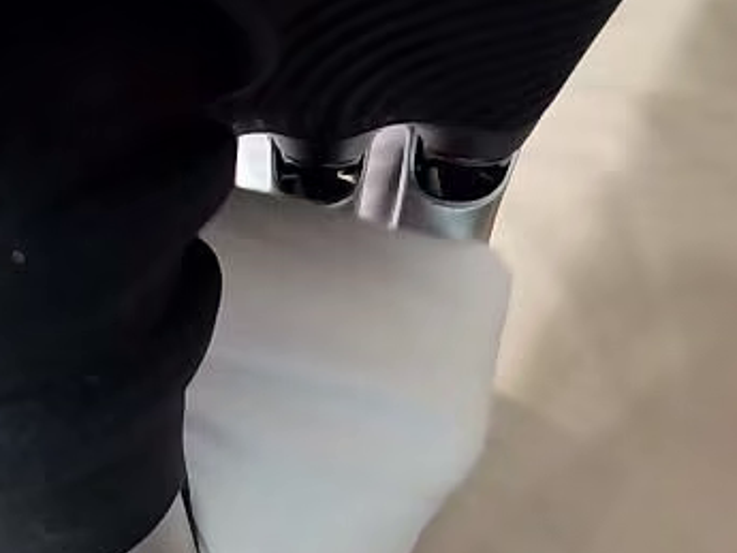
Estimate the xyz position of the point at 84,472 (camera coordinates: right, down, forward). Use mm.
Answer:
(-30, 21, 63)

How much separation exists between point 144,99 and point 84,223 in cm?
1.1

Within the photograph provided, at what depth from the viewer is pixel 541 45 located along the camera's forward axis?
7.8 cm

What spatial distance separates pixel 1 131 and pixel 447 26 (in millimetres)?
46

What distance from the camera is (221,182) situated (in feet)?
0.204

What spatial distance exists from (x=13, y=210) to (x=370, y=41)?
40 mm

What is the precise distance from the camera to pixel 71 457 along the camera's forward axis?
2.41 inches

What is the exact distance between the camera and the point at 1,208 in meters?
0.045

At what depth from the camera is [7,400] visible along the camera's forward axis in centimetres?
5.6

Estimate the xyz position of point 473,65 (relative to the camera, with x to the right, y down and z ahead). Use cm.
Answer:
(1.1, -2.2, 7.8)

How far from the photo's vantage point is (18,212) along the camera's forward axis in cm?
4.6

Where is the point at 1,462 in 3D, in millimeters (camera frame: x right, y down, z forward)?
(-37, 19, 58)

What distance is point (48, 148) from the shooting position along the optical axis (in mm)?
45

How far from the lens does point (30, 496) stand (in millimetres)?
62

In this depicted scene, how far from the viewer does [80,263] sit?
0.051 m

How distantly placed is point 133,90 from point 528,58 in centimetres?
4.7
